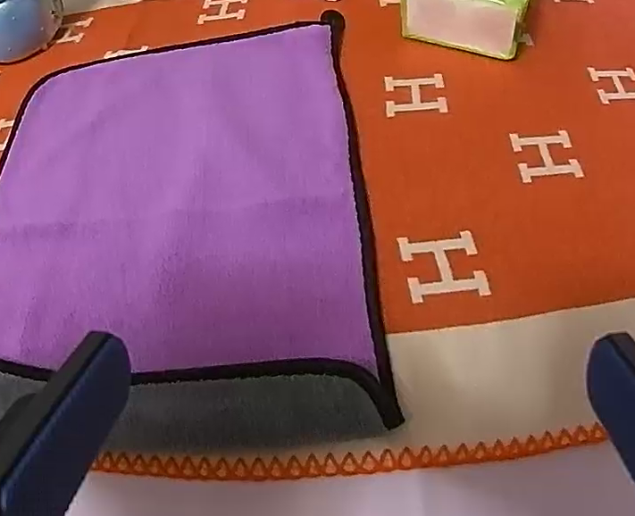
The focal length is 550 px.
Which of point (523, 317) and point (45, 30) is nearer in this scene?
point (523, 317)

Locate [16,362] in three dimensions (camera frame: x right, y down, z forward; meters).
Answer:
(-0.188, 0.071, 0.302)

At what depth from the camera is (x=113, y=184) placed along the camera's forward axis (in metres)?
0.370

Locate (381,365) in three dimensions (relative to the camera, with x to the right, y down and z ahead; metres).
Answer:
(0.034, 0.058, 0.288)

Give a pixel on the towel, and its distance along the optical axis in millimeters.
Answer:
(179, 206), 355 millimeters

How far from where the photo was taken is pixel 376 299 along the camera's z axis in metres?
0.309

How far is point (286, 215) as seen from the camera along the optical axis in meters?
0.344

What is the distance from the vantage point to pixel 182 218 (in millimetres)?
350

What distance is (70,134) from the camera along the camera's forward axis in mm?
402

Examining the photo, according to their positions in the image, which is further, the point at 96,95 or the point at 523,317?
the point at 96,95

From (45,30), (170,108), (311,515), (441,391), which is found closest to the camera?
(311,515)

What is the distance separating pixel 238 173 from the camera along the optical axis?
36.5 centimetres

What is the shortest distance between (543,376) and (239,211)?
8.24 inches

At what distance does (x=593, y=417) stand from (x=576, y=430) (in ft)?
0.042

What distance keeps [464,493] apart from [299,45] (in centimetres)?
35.5

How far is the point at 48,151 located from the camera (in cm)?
39.5

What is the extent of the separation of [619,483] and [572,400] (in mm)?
55

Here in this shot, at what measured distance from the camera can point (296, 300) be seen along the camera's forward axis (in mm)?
313
